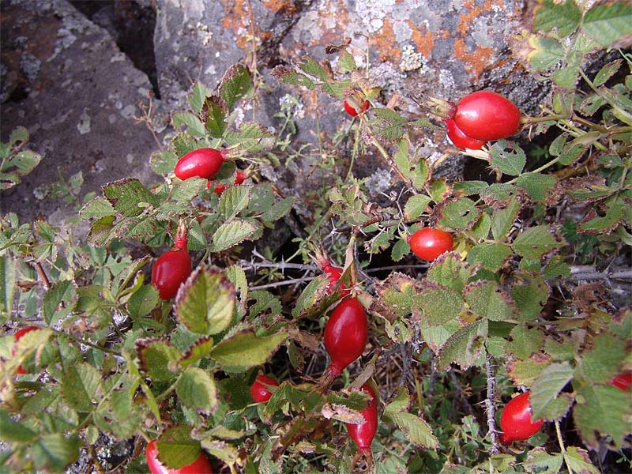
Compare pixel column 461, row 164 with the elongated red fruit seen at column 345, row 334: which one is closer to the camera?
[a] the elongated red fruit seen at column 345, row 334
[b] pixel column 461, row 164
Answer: a
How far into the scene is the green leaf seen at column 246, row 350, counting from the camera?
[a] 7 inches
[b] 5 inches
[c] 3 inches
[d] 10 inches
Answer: a
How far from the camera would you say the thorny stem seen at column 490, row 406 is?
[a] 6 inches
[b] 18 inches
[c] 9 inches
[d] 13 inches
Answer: c
